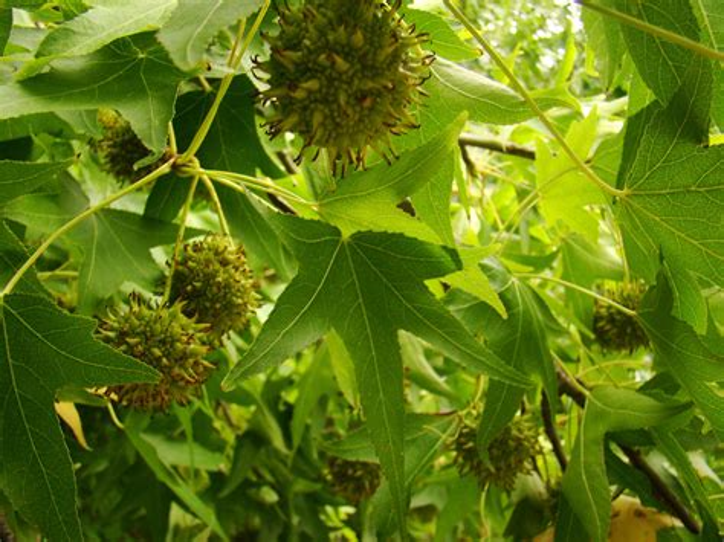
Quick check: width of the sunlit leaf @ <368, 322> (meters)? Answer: 0.103 meters
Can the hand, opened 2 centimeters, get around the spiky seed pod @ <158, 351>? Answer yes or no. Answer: no
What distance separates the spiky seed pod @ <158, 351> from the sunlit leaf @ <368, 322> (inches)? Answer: 2.7 inches
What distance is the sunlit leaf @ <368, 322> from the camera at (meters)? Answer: 0.416 meters
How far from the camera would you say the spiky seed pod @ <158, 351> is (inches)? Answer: 16.7 inches
